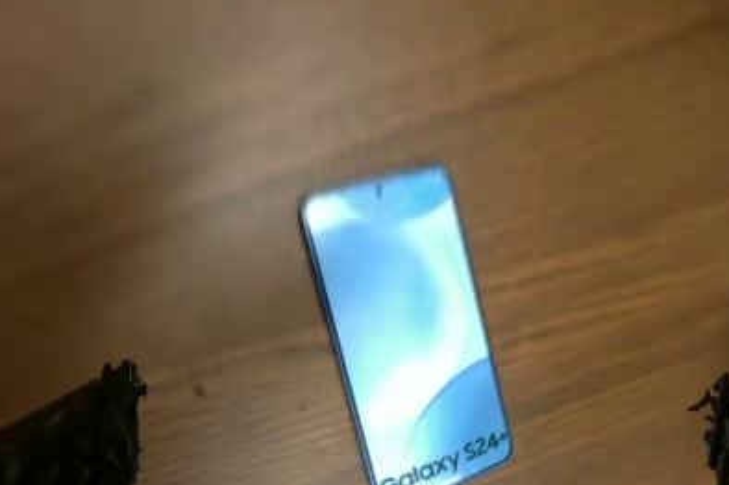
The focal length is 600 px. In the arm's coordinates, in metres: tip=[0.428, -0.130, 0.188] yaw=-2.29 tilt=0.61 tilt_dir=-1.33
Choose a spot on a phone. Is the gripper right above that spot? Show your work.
Phone: at (385, 241)
Going straight down, the gripper lands at: (271, 280)
Offset right in the image ≈ 0.052 m
Offset up in the image ≈ 0.019 m
Image right, in the arm's axes = (cos(yaw), sin(yaw)) = (cos(-2.29), sin(-2.29)) = (-0.659, -0.752)
Image up, in the arm's axes = (-sin(yaw), cos(yaw)) = (0.752, -0.659)
Move = offset right · image right + offset up · image up = 0.052 · (-0.659, -0.752) + 0.019 · (0.752, -0.659) = (-0.020, -0.052) m
New position = tip + move = (0.428, -0.130) + (-0.020, -0.052) = (0.408, -0.182) m
Length of the move = √((-0.020)² + (-0.052)²) = 0.056 m
Lined up (within 0.02 m)? 0.056 ≥ 0.02, so no
